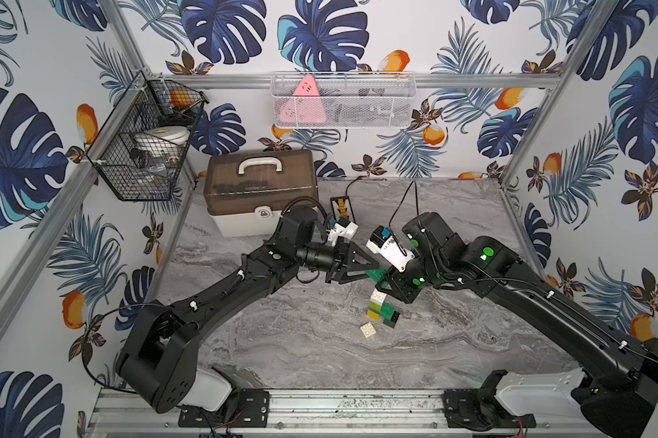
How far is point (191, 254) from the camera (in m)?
1.03
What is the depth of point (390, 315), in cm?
85.7
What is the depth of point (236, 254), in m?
1.03
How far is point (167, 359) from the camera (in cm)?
42.5
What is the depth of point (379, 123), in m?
0.93
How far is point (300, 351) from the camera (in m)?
0.85
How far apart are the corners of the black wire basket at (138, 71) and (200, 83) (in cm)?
16.1
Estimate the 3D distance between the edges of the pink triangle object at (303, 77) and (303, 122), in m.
0.12
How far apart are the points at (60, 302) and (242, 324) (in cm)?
40.1
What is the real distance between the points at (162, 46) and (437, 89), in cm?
78.6
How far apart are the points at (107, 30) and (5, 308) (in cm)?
68.0
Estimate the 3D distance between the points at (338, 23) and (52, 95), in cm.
64.0
